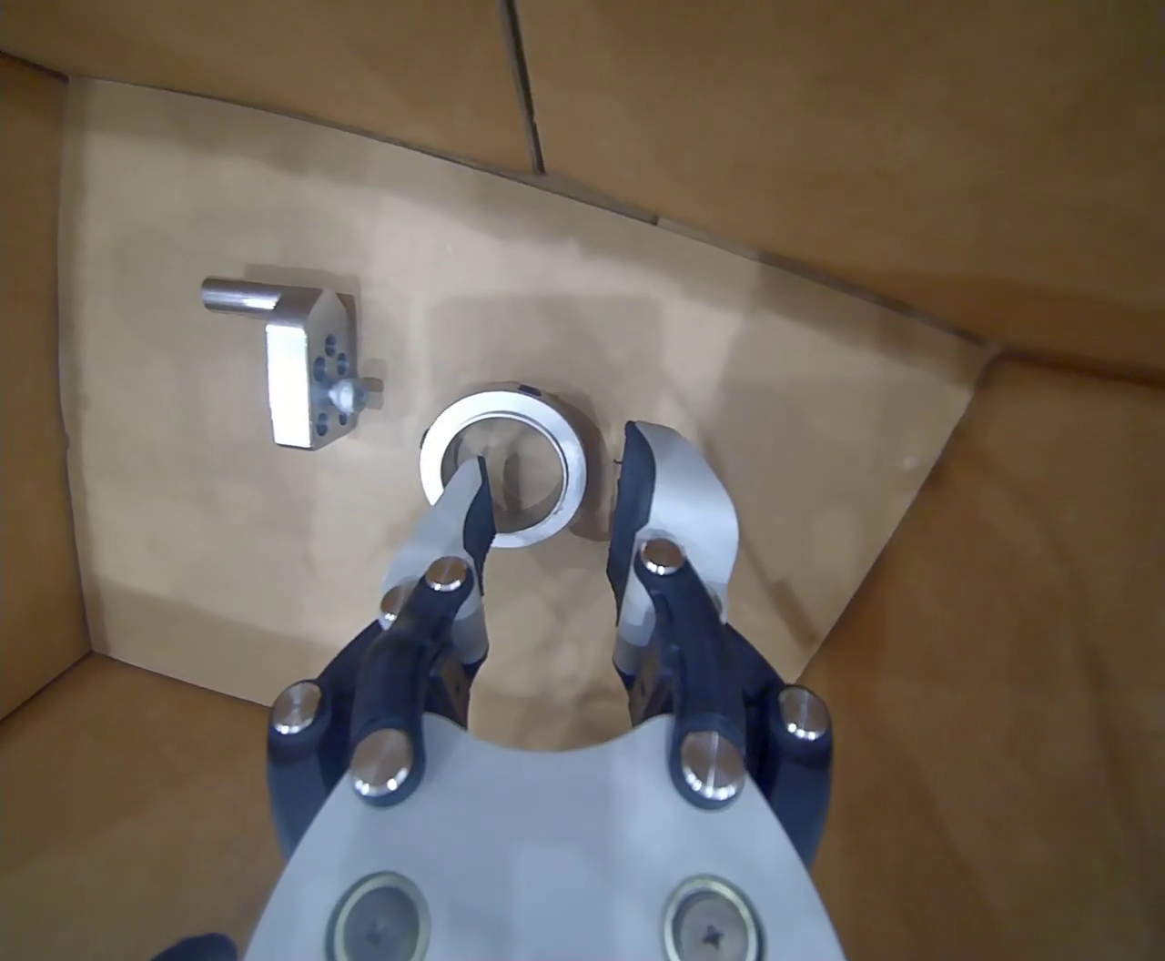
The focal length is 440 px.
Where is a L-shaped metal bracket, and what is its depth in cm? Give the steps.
Pixel: (305, 364)
Endpoints: (268, 283), (346, 433)
Span in pixels = √((346 − 268)² + (433 − 283)²) = 169 px
True span ≈ 4.4 cm
Depth = focal length × true span ÷ span in pixels = 440 × 4.4 ÷ 169 = 11.5 cm
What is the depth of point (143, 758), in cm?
15.9
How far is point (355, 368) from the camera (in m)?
0.13
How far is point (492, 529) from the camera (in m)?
0.11
